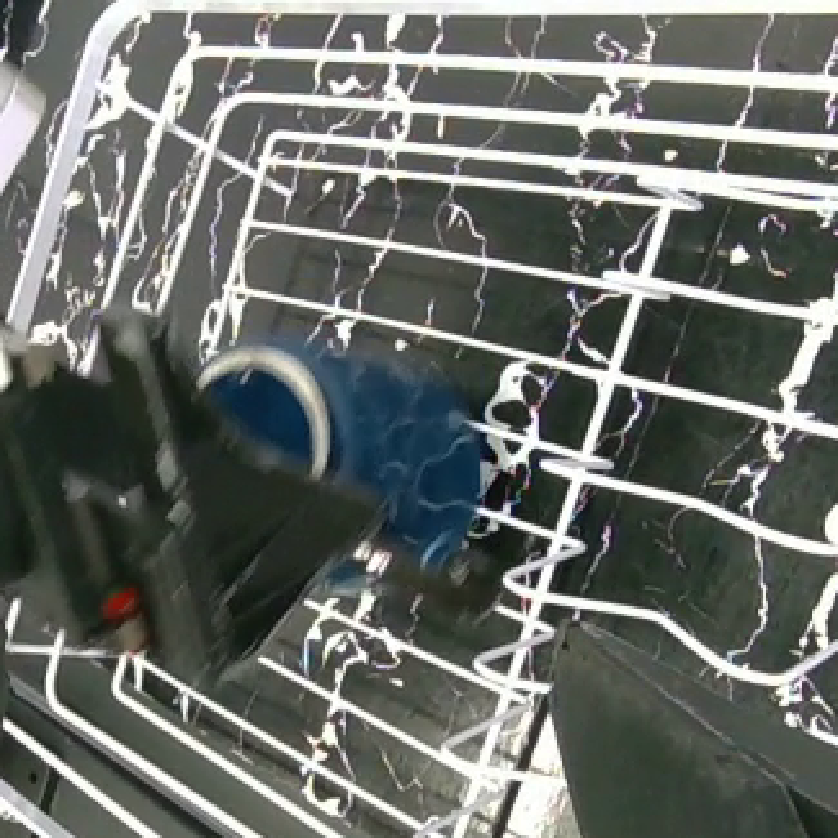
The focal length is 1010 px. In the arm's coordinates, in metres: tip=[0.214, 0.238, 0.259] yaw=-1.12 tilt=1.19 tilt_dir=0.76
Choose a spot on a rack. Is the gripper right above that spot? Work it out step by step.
Rack: at (738, 3)
Going straight down, the gripper lands at: (723, 688)
Gap right in the picture ≈ 0.050 m
Gap up in the picture ≈ 0.167 m
Picture right, in the arm's axes = (cos(yaw), sin(yaw)) = (cos(-1.12), sin(-1.12)) = (0.436, -0.900)
Picture up, in the arm's axes = (-sin(yaw), cos(yaw)) = (0.900, 0.436)
Move = gap right × picture right + gap up × picture up = 0.050 × (0.436, -0.900) + 0.167 × (0.900, 0.436) = (0.172, 0.028) m
Goal = tip + move = (0.214, 0.238) + (0.172, 0.028) = (0.386, 0.266) m
Length of the move = √(0.172² + 0.028²) = 0.174 m
Lined up (within 0.02 m)? 0.174 ≥ 0.02, so no
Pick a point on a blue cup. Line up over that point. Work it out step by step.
Blue cup: at (357, 447)
Going straight down, the gripper lands at: (723, 688)
Gap right in the picture ≈ -0.076 m
Gap up in the picture ≈ 0.076 m
Picture right, in the arm's axes = (cos(yaw), sin(yaw)) = (cos(-1.12), sin(-1.12)) = (0.436, -0.900)
Picture up, in the arm's axes = (-sin(yaw), cos(yaw)) = (0.900, 0.436)
Move = gap right × picture right + gap up × picture up = -0.076 × (0.436, -0.900) + 0.076 × (0.900, 0.436) = (0.035, 0.102) m
Goal = tip + move = (0.214, 0.238) + (0.035, 0.102) = (0.249, 0.340) m
Length of the move = √(0.035² + 0.102²) = 0.108 m
Lined up already (within 0.02 m)? 0.108 ≥ 0.02, so no
